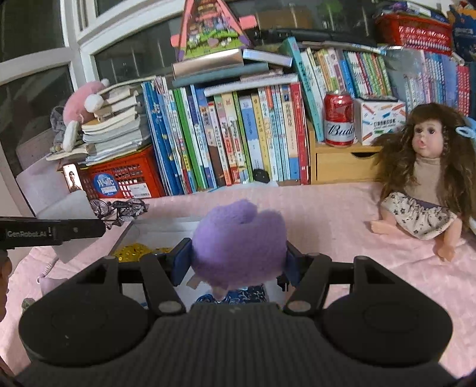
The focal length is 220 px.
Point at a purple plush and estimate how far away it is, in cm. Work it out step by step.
Pixel: (238, 243)
Edge pixels: (192, 264), (285, 226)
Size in the image = sqrt((285 - 192)^2 + (264 - 226)^2) = 100 px
Physical size: about 5.8 cm
Distance = focal length * physical size / size in the image = 220 * 5.8 / 100 = 12.8 cm
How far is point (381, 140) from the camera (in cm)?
39.5
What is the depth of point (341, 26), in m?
0.499
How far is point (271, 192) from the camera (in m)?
0.493
